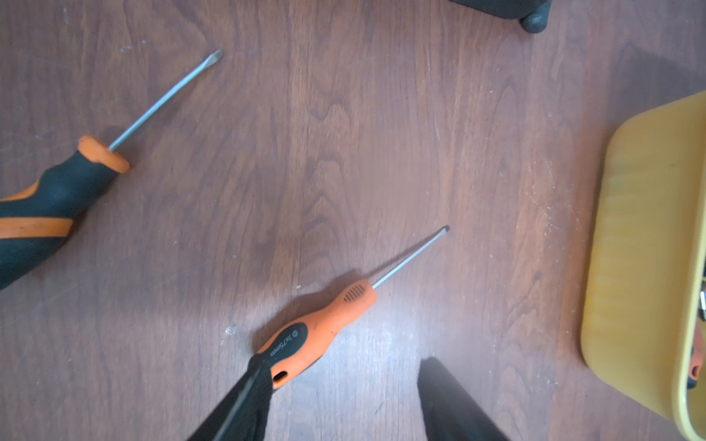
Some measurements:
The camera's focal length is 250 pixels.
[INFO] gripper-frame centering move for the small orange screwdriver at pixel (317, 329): Left: 1.7 cm and down: 2.4 cm
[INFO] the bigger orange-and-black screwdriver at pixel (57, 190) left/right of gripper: Left
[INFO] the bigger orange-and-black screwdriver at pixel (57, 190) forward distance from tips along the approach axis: 4.3 cm
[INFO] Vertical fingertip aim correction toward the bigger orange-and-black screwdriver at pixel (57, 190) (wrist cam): Up
